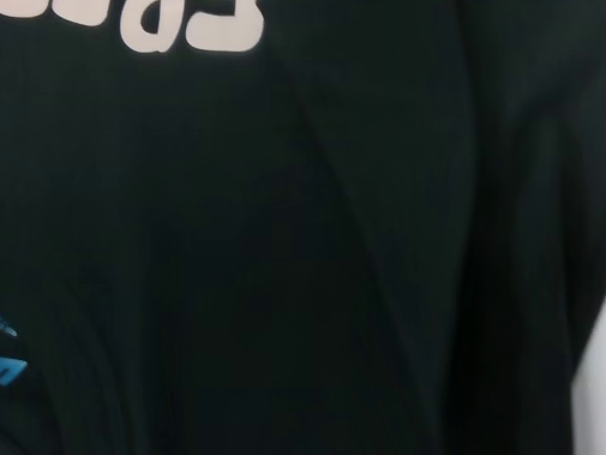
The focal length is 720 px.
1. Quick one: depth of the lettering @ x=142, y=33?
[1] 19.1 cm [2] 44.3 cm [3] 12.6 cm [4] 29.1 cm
[4] 29.1 cm
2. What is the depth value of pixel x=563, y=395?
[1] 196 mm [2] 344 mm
[1] 196 mm
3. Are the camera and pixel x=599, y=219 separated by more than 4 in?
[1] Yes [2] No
[1] Yes
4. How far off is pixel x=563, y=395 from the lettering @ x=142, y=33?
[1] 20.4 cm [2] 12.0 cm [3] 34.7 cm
[1] 20.4 cm
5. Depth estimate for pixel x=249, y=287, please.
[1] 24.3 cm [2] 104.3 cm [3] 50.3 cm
[1] 24.3 cm
